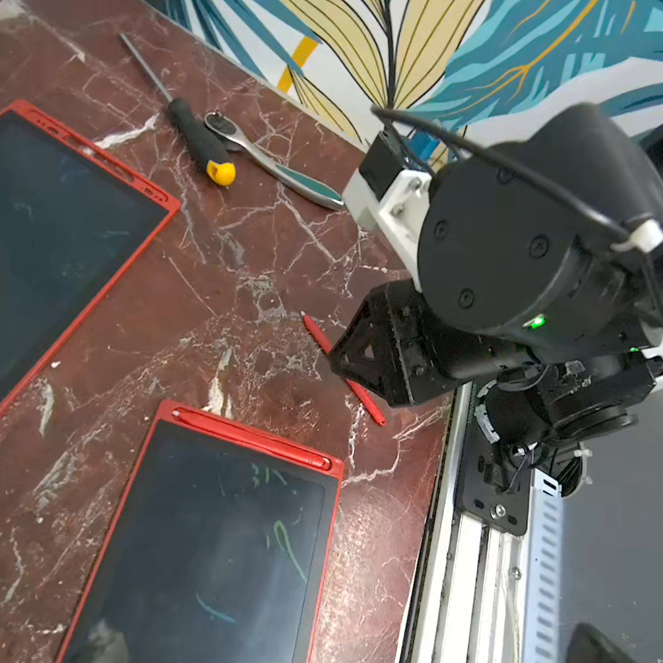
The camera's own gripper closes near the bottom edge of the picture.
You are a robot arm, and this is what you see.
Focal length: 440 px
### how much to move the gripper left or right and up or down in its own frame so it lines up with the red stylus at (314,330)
2.7 centimetres left, then 4.4 centimetres down

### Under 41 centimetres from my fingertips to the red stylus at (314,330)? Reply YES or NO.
YES

